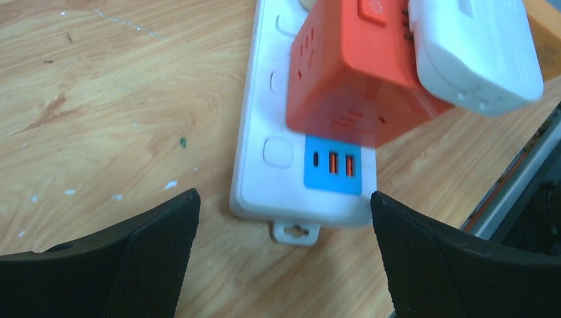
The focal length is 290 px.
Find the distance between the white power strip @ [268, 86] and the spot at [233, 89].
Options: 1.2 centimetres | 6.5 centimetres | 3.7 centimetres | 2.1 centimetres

3.7 centimetres

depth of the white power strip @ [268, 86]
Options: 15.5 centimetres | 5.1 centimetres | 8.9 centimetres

15.5 centimetres

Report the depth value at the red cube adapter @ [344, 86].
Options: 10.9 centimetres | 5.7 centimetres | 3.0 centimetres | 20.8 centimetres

10.9 centimetres

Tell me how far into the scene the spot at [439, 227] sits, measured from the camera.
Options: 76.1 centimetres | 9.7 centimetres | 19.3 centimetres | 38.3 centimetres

9.7 centimetres

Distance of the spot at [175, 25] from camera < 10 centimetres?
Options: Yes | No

No

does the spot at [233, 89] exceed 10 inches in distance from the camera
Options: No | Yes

No

